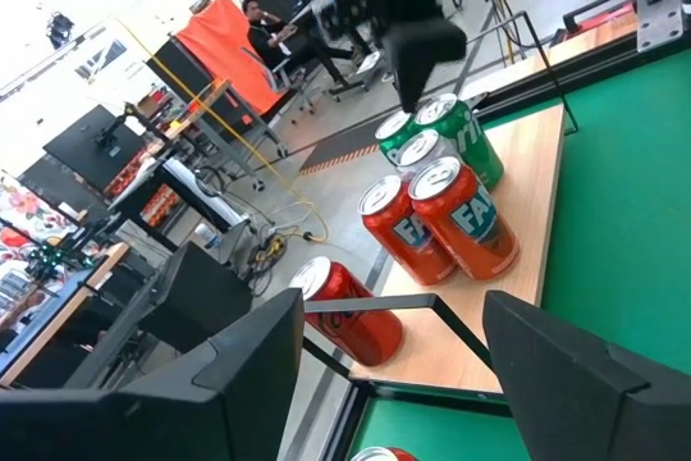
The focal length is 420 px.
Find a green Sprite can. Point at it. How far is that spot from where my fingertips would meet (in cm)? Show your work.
Where the fingertips would meet: pixel (395, 306), depth ~ 11.0 cm
Green Sprite can: pixel (445, 115), depth ~ 46.5 cm
Ahead = object depth - fingertip depth = 46.5 - 11.0 = 35.5 cm
Right of the fingertips ~ 9.0 cm
Down from the fingertips ~ -15.2 cm
Total distance = sqrt(ahead**2 + right**2 + down**2) = sqrt(35.5**2 + 9.0**2 + (-15.2)**2) = 39.7 cm
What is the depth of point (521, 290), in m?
0.391
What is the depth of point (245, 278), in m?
3.068
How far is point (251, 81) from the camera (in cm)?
550.5
